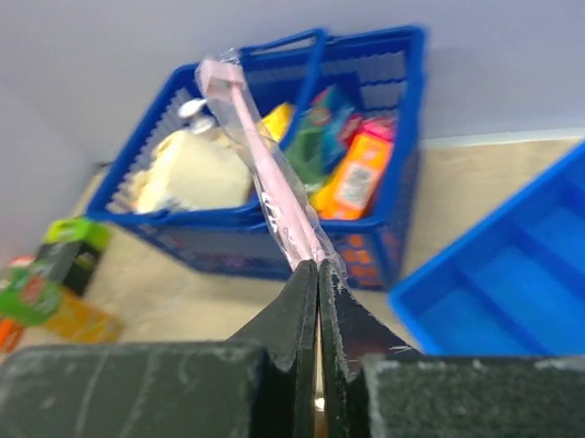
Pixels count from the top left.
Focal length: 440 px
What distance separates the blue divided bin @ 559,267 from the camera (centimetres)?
44.5 centimetres

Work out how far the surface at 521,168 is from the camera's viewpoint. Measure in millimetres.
575 millimetres

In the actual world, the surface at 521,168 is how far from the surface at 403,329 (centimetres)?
27.7 centimetres

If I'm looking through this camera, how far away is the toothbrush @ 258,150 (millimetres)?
196 millimetres

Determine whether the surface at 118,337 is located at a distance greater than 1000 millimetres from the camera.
No

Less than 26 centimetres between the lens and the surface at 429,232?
No

